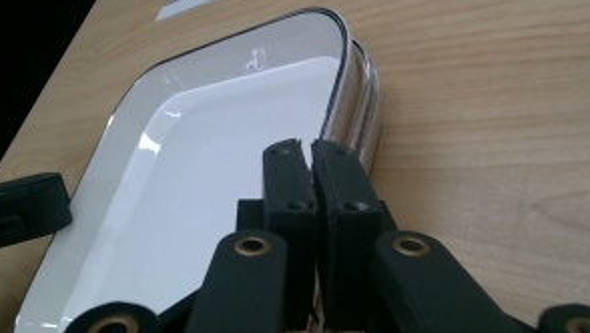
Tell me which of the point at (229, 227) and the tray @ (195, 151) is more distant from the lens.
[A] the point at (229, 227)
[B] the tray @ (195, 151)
B
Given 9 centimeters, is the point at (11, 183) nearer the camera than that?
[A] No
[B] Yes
A
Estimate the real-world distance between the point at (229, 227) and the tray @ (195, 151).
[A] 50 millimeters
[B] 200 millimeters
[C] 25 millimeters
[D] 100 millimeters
A
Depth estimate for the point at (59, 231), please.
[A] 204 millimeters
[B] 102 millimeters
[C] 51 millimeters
A
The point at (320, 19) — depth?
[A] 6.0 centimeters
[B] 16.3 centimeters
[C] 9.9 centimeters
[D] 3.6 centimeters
B
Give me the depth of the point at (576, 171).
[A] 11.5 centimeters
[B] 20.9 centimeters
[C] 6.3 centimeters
A
